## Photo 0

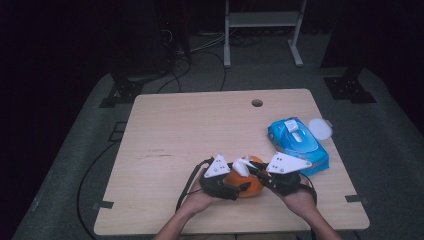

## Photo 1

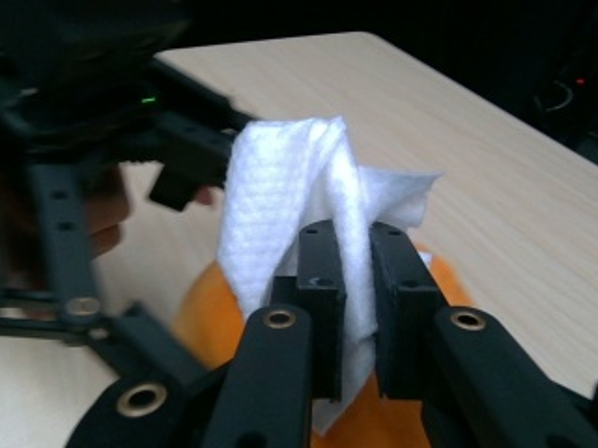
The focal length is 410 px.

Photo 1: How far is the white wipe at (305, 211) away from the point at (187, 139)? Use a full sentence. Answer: The white wipe at (305, 211) and the point at (187, 139) are 7.0 cm apart.
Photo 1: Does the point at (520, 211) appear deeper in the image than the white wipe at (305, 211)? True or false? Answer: True
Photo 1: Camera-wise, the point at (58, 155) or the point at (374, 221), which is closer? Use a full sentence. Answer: Between the point at (58, 155) and the point at (374, 221), the one that comes first in depth is the point at (374, 221).
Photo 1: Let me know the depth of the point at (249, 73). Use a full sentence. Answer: The image puts the point at (249, 73) at a depth of 49.7 cm.
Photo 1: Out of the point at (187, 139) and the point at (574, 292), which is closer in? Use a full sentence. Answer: Comparing how far the point at (187, 139) and the point at (574, 292) are from the camera, the nearer is the point at (187, 139).
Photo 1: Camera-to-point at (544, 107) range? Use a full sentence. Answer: The depth of the point at (544, 107) is 164.3 cm.
